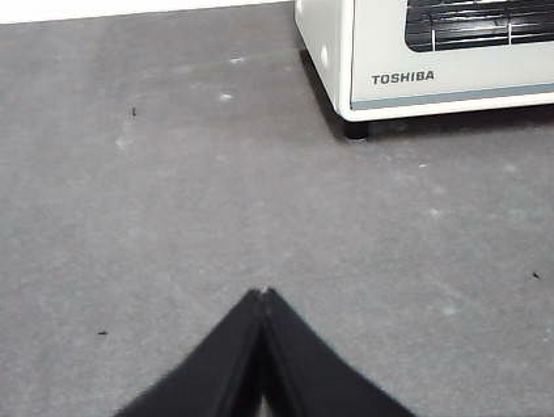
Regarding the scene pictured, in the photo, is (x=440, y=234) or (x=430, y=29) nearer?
(x=440, y=234)

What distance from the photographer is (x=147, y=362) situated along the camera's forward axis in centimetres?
26.7

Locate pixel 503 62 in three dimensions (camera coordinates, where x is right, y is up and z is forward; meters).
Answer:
(0.145, 0.094, 0.385)

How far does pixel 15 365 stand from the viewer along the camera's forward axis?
0.27 meters

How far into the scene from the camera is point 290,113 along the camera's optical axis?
46.2cm

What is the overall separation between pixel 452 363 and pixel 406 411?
190mm

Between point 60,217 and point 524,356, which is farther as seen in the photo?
point 60,217

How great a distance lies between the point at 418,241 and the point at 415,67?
118mm

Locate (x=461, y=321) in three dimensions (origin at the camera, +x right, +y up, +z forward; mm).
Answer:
(85, -52, 281)

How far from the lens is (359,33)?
35.8 cm

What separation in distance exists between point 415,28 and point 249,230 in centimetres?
16.0

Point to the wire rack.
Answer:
[540,17]

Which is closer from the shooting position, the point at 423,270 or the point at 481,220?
the point at 423,270

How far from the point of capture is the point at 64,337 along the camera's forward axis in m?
0.28

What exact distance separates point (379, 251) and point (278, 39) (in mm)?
336

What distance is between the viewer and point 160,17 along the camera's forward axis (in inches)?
26.16

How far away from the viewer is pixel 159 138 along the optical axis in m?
0.43

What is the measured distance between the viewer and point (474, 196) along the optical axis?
36.4 centimetres
